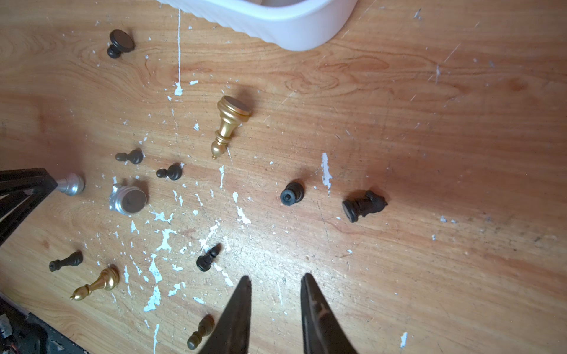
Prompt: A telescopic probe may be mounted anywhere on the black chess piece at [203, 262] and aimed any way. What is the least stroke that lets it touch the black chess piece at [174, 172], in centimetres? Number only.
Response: 7.8

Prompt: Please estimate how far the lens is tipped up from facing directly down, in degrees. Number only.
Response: 16

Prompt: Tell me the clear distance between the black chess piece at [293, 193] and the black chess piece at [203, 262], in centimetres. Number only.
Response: 9.3

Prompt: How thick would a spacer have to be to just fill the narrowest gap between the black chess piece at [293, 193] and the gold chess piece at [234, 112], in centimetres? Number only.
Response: 6.3

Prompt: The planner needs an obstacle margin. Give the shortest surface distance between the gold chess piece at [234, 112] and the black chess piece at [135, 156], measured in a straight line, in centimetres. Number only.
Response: 10.2

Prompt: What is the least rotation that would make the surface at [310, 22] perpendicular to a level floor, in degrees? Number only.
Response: 13

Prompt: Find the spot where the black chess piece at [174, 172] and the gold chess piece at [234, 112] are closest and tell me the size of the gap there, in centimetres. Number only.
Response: 4.8

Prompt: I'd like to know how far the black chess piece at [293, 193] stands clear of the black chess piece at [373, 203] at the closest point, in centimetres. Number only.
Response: 3.3

